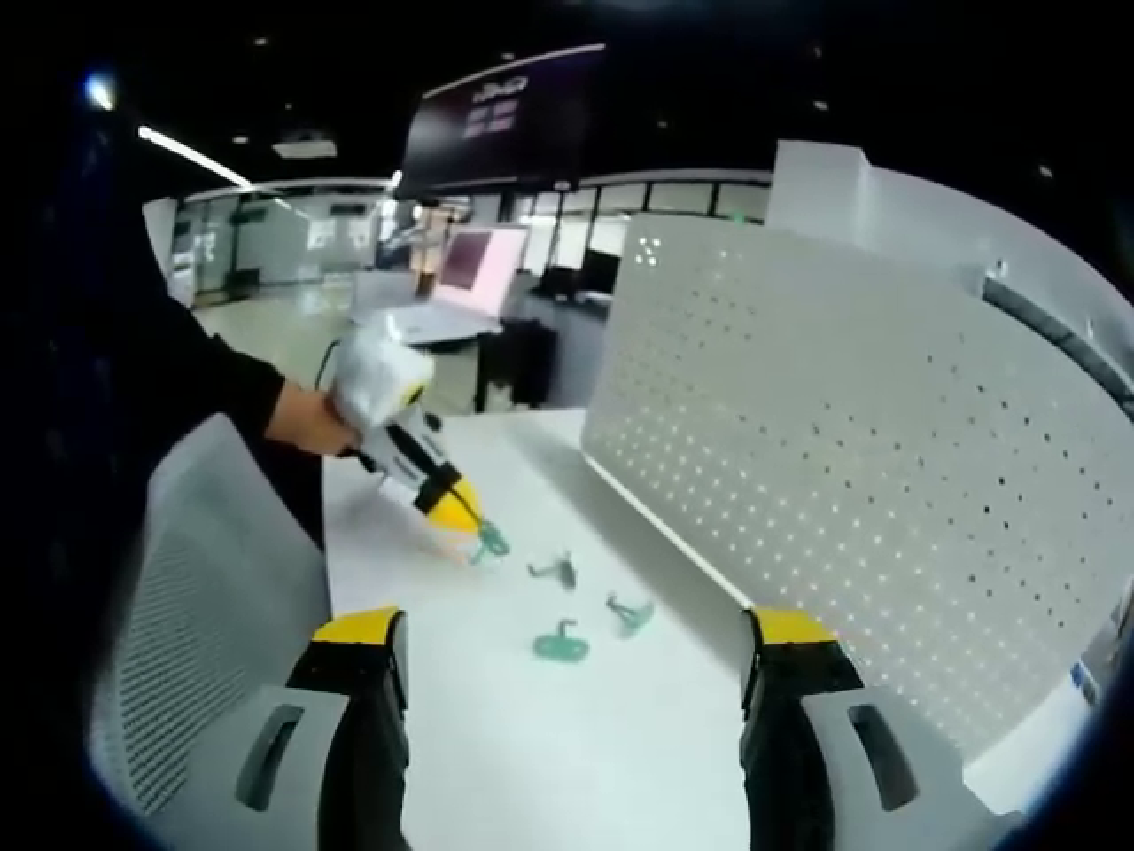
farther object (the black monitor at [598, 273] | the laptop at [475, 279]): black monitor
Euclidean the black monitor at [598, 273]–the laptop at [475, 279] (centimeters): 211.9
